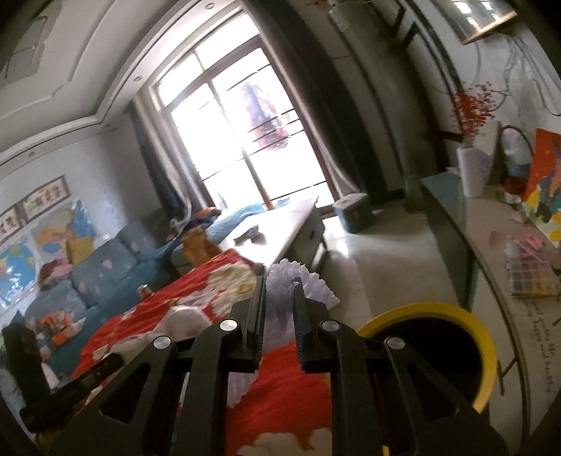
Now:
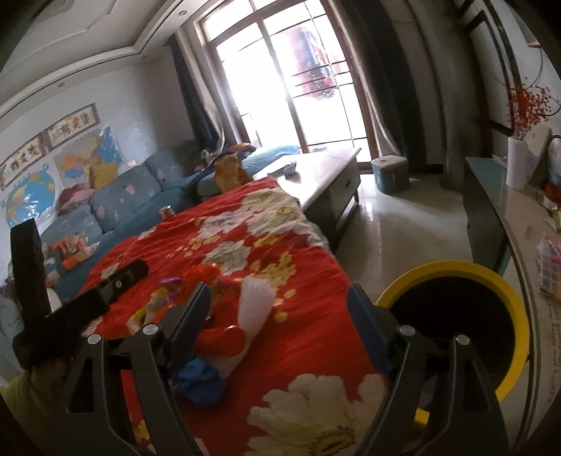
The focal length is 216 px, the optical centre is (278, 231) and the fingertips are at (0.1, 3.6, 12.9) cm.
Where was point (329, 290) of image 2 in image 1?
[284, 361]
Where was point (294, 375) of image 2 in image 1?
[259, 434]
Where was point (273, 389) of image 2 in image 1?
[244, 446]
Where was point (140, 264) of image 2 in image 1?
[116, 358]
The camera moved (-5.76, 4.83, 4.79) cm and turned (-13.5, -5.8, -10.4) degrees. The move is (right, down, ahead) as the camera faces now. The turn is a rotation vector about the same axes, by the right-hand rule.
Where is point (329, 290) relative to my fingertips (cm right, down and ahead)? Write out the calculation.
In image 1: (284, 361)
Lens distortion: too large to triangulate
Depth by eye: about 26.2 cm
Right of the camera: about 6.4 cm
Down from the camera: about 7.5 cm
From the fingertips = (right, down, depth) - fingertips = (6.4, 7.5, 26.2) - (0.1, 3.6, 12.9) = (6.3, 3.9, 13.3) cm
Between the fingers? no
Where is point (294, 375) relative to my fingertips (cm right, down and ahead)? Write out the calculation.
In image 1: (259, 434)
Lens distortion: too large to triangulate
Depth by eye: about 17.2 cm
Right of the camera: about 1.5 cm
Down from the camera: about 13.9 cm
From the fingertips = (right, down, depth) - fingertips = (1.5, 13.9, 17.2) - (0.1, 3.6, 12.9) = (1.4, 10.3, 4.3) cm
Between the fingers? no
